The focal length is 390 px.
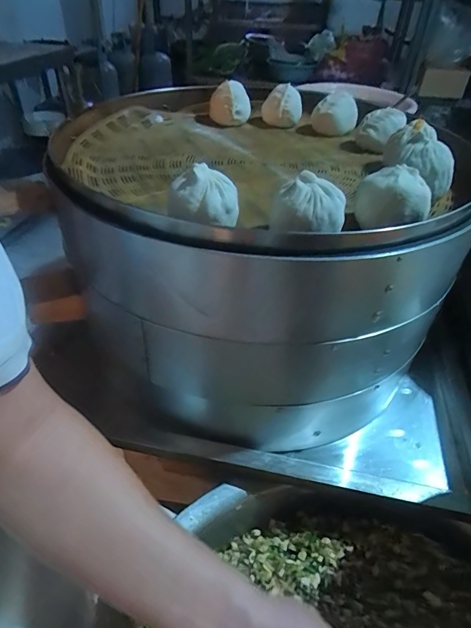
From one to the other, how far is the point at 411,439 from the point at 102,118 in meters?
0.598

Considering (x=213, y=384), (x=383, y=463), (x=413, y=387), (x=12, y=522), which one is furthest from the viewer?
(x=413, y=387)

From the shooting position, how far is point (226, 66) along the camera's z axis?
95.23 inches

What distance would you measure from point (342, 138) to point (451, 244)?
32.2cm

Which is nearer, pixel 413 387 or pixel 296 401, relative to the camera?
pixel 296 401

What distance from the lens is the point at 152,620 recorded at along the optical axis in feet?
0.916

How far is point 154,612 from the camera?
27.8 centimetres

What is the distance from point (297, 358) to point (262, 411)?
8.3cm

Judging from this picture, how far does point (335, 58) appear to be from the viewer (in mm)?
2264

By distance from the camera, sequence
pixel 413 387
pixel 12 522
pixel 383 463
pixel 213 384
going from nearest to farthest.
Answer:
pixel 12 522
pixel 213 384
pixel 383 463
pixel 413 387

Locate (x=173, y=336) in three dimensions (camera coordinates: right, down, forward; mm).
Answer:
(-59, 21, 373)

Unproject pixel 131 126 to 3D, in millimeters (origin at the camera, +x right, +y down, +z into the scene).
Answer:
(-150, -271, 569)

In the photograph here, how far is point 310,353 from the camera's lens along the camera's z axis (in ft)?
1.204

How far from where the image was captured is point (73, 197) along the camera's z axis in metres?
0.358

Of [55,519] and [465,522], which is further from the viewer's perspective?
[465,522]

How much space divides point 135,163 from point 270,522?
0.465 meters

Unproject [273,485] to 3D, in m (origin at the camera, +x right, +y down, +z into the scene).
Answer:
(0.044, 0.198, 0.457)

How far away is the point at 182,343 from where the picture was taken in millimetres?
376

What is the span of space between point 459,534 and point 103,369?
469 millimetres

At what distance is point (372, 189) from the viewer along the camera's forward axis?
0.359 metres

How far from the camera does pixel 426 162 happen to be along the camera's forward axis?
39.4 centimetres

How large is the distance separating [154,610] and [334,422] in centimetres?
26.1

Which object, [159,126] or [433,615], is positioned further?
[159,126]
